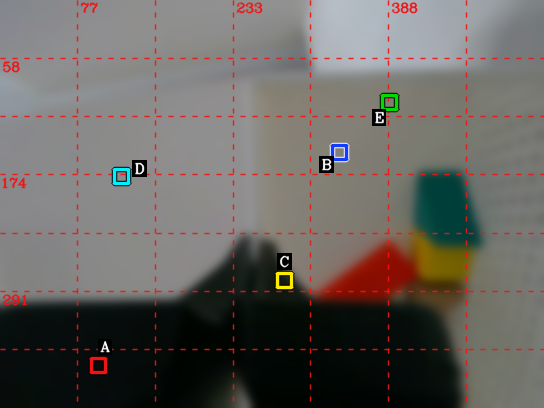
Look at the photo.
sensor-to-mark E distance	16.8 cm
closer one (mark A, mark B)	Mark A
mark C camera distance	9.2 cm
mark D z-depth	54.9 cm
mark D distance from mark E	48.9 cm
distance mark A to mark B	16.4 cm
